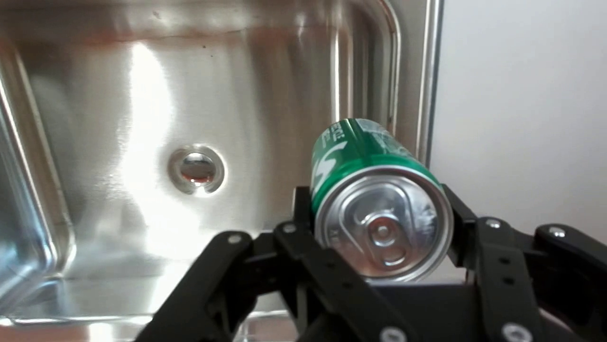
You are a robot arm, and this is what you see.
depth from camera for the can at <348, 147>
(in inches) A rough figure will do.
The can at <348, 147> sits about 6 in away.
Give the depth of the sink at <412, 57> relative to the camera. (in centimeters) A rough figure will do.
Close to 27 cm.
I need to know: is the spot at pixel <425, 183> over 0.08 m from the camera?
yes
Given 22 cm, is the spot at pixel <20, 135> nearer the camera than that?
no
